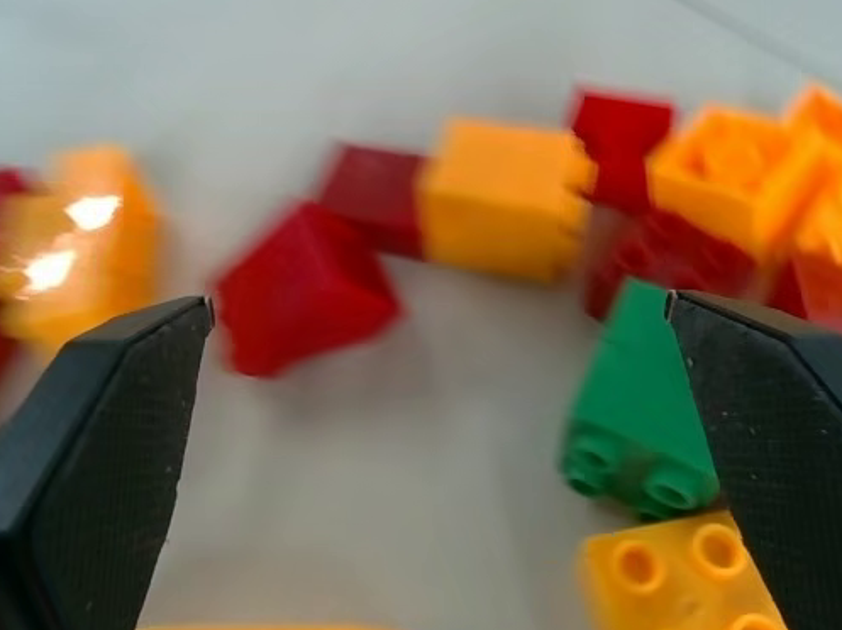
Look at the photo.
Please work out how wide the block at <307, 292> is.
0.043 metres

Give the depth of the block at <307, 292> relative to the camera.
0.154 metres

